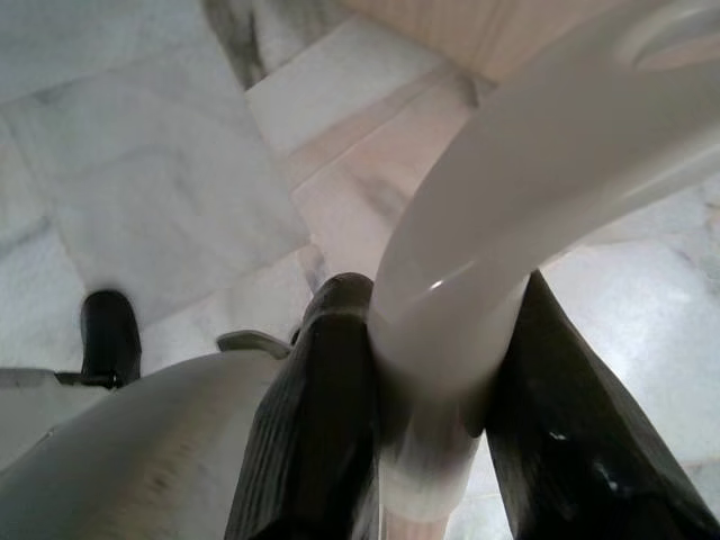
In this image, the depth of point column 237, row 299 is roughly 24.7 inches.
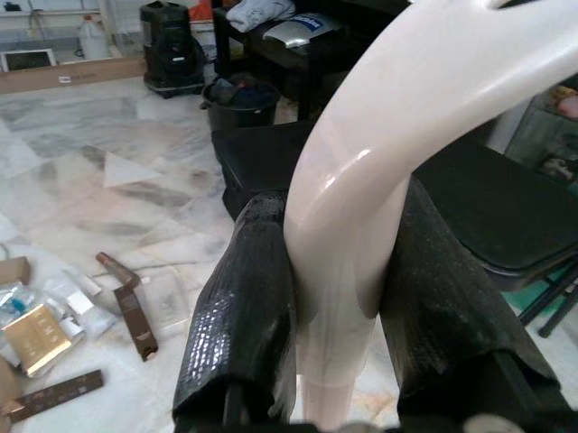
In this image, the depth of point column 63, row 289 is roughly 35.6 inches.
